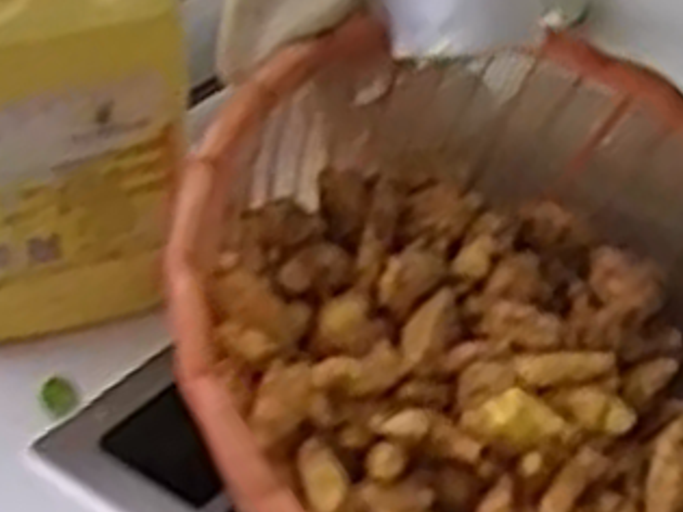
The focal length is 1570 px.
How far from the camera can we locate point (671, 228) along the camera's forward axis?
2.793ft

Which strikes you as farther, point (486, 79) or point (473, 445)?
point (486, 79)

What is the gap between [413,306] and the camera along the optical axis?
787 mm

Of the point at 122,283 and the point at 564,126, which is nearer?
the point at 122,283

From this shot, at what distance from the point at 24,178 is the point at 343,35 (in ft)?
0.564

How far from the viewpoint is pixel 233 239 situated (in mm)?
772

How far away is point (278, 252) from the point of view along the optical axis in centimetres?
77.8

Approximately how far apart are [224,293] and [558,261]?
0.198m

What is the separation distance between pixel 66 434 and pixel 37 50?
0.184 m

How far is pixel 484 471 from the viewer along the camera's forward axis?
2.481 feet

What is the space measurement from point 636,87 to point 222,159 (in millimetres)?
251

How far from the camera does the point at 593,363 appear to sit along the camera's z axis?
2.645 feet

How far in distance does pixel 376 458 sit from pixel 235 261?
12.0 centimetres

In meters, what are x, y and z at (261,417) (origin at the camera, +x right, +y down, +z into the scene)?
(-0.037, 0.074, 0.721)

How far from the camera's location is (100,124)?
2.402ft

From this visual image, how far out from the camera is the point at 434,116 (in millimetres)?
895

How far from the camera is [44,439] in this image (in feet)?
2.435

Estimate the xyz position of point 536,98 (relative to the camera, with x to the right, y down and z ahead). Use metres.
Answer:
(0.105, -0.085, 0.863)

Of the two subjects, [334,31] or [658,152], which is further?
[658,152]

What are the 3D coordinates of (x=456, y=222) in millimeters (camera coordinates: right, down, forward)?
(58, -17, 810)

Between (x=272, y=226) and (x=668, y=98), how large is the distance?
222mm
